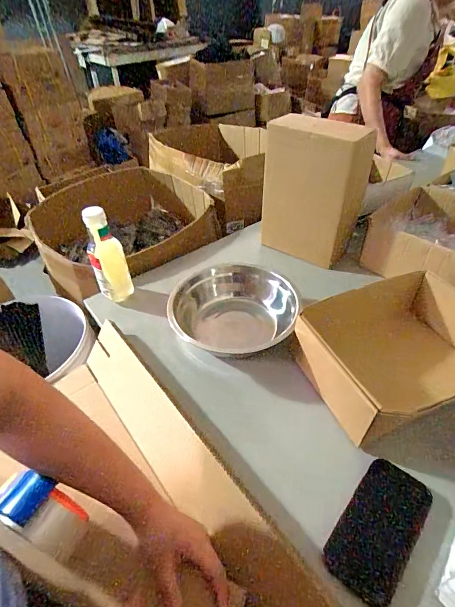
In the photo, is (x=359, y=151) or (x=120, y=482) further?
(x=359, y=151)

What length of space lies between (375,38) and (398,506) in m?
1.513

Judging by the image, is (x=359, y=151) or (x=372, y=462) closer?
(x=372, y=462)

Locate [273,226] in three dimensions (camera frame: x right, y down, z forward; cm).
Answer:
(16.1, -27.1, 122.5)

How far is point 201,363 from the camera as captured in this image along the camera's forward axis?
2.132 ft

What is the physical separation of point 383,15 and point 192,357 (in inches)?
54.91

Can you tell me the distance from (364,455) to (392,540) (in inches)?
4.17

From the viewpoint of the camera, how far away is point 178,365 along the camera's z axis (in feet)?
2.130

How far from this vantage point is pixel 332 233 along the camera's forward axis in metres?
1.145

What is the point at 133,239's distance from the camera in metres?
1.301

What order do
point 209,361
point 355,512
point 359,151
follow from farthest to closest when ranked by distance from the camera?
point 359,151 > point 209,361 > point 355,512

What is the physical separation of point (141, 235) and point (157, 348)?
2.382ft

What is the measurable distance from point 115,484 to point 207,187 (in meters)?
0.917

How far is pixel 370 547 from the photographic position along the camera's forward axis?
1.358 ft

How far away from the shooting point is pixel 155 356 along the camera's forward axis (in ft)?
2.185

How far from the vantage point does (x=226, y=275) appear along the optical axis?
2.517ft

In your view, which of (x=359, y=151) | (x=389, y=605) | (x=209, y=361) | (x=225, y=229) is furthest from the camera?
(x=225, y=229)

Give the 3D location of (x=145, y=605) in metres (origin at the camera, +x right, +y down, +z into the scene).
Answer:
(-0.089, 0.329, 0.375)

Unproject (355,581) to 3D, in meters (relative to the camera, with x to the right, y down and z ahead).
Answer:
(0.146, 0.317, 0.390)

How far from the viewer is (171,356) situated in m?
0.664

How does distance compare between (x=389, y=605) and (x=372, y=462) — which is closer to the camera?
(x=389, y=605)

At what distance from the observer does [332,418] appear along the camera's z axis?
54.8 centimetres

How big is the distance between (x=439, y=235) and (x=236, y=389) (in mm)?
642
